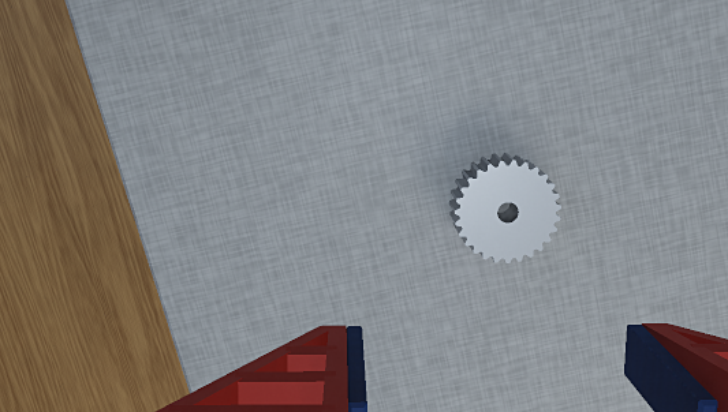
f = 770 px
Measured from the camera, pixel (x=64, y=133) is 118.2 centimetres away.
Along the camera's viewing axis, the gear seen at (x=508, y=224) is 36.9 centimetres out.
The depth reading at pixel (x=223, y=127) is 37.1 centimetres.
